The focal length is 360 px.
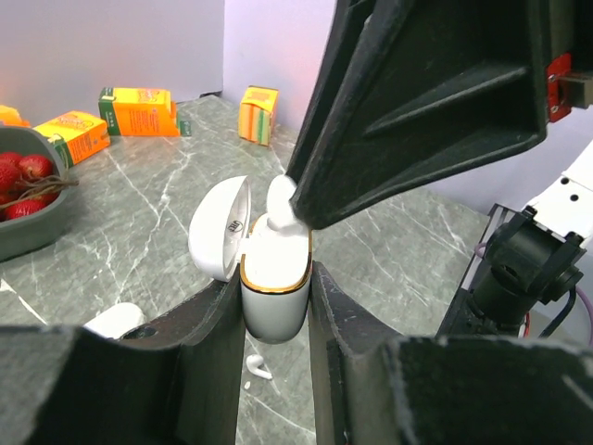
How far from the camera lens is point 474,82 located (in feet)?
0.34

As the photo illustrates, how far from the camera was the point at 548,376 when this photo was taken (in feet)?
0.10

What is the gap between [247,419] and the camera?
0.33 m

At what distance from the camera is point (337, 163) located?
11.6cm

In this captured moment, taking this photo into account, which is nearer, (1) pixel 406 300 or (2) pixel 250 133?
(1) pixel 406 300

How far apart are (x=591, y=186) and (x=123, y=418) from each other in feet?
1.41

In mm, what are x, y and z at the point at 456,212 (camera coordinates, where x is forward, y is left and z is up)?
(651, -290, 22)

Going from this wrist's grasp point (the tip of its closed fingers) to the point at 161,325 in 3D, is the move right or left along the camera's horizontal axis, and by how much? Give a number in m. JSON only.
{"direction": "left", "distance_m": 0.024}

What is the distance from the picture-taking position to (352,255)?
0.52m

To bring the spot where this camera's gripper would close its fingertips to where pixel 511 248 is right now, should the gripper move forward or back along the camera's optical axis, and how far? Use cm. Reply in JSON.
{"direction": "forward", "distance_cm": 22.8}

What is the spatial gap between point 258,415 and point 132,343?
312 millimetres

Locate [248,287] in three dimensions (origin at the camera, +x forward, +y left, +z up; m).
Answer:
(0.108, 0.014, -0.019)

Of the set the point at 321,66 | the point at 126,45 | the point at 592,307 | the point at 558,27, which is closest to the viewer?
the point at 558,27

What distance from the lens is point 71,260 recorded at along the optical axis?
0.44 m

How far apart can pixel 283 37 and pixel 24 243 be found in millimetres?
630

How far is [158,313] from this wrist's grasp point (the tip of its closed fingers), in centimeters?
30.4

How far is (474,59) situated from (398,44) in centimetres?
2.5

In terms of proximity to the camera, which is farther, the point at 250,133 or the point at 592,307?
the point at 250,133

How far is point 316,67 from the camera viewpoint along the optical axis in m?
0.77

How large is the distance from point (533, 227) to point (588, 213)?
47 millimetres

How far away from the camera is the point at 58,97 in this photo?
674mm

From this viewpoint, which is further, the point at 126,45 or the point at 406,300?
the point at 126,45

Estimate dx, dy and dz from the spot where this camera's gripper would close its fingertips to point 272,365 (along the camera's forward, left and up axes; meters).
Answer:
(0.225, 0.017, -0.128)

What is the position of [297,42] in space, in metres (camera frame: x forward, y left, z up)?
(0.768, -0.005, 0.388)

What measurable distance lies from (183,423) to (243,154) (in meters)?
0.67

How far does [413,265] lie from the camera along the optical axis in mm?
525

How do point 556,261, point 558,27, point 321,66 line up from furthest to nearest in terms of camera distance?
point 556,261 > point 321,66 > point 558,27
